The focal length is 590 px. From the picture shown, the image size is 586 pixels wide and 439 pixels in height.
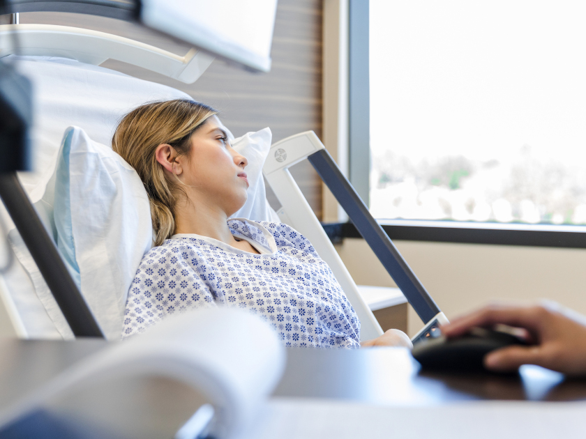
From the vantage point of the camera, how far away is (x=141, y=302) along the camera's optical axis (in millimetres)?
997

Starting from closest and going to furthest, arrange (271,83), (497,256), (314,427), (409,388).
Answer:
(314,427), (409,388), (497,256), (271,83)

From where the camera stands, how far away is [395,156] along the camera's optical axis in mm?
2289

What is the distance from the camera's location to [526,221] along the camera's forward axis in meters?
1.98

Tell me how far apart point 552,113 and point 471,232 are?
0.47 meters

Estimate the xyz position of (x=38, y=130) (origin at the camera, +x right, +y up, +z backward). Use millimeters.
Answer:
(-516, 181, -1226)

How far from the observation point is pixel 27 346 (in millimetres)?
544

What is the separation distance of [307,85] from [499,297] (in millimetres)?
1100

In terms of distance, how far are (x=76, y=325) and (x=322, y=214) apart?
1823mm

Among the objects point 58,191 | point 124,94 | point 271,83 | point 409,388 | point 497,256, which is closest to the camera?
point 409,388

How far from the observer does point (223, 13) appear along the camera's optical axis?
0.55 metres

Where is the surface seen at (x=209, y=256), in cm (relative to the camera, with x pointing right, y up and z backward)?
(-16, -7, -112)

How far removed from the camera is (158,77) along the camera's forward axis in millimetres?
1847

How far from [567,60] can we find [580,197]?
1.45ft

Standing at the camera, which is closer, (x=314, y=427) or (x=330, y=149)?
(x=314, y=427)

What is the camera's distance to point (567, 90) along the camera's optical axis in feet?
6.11

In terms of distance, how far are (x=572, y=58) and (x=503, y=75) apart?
0.22m

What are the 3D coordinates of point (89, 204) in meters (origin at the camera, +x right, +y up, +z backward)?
(-0.36, 0.03, -1.08)

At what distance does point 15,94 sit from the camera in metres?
0.35

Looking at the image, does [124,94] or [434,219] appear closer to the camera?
[124,94]

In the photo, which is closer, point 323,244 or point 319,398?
point 319,398

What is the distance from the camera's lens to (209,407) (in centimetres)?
40

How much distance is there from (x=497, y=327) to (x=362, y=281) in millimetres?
1734
